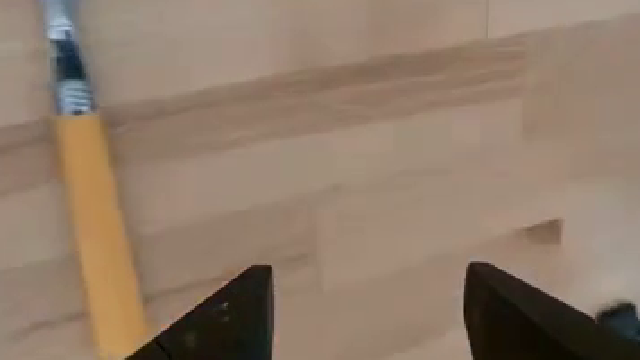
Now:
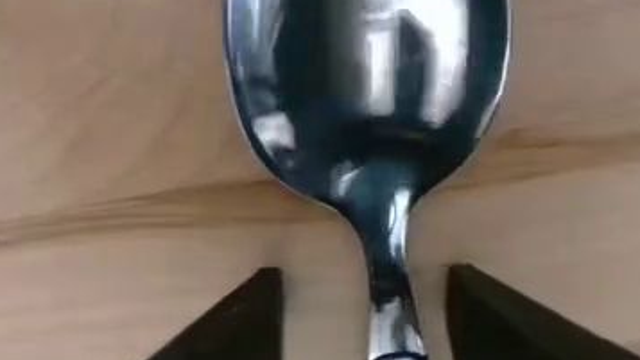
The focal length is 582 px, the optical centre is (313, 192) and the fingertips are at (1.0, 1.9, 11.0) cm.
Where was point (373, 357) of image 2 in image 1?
[55, 80]
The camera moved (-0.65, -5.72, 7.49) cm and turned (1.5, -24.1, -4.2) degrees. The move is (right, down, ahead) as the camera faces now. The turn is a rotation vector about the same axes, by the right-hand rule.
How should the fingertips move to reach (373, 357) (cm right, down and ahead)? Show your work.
Same point in image 1: (55, 80)
Lens distortion: small
Corrected for the turn = (55, 80) rotated by (-1.5, 24.1, 4.2) degrees = (323, 96)
Disparity in y = 96 − 357 = -261 px
Pixels from centre = 96 − 192 = -96 px
Depth = (focal length × move down − pixels from centre × move ahead) ÷ disparity = (582 × (-5.72) − (-96) × 7.49) ÷ (-261) = (-3329.04 − (-719.04)) ÷ (-261) = -2610 ÷ (-261) = 10.0 cm
Right of the camera = (x − centre x) × depth ÷ focal length = (373 − 313) × 10.0 ÷ 582 = 1.0 cm
Down from the camera = (y − centre y) × depth ÷ focal length = (357 − 192) × 10.0 ÷ 582 = 2.8 cm
Offset = (right, down, depth) − fingertips = (1.0, 2.8, 10.0) − (1.0, 1.9, 11.0) = (0.0, 0.9, -1.0) cm
Would closing now pinch that exact spot? yes
